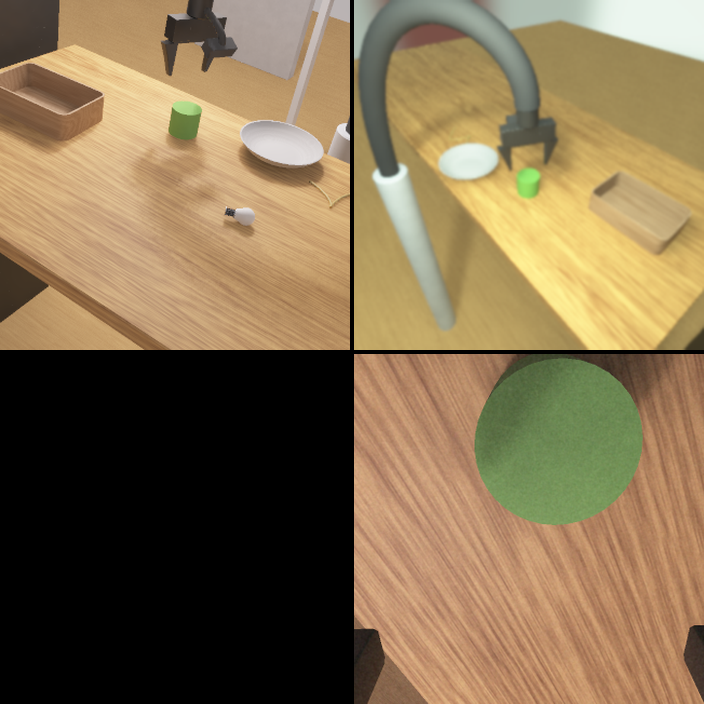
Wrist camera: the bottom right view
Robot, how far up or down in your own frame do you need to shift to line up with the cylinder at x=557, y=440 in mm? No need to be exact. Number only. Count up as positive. +39
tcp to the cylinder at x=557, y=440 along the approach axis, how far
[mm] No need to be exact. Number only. 58
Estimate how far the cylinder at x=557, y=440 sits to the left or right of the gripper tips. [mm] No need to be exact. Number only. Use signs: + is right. +9
